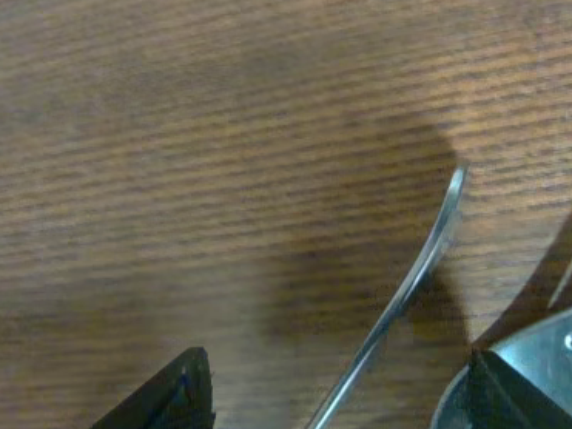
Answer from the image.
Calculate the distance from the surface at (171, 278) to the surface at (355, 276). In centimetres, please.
4.0 centimetres
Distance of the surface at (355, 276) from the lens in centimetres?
10.3 centimetres
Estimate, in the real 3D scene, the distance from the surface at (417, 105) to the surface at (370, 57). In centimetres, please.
1.4 centimetres
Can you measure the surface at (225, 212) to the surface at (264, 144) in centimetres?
1.7 centimetres
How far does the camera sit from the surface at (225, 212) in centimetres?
10.9 centimetres
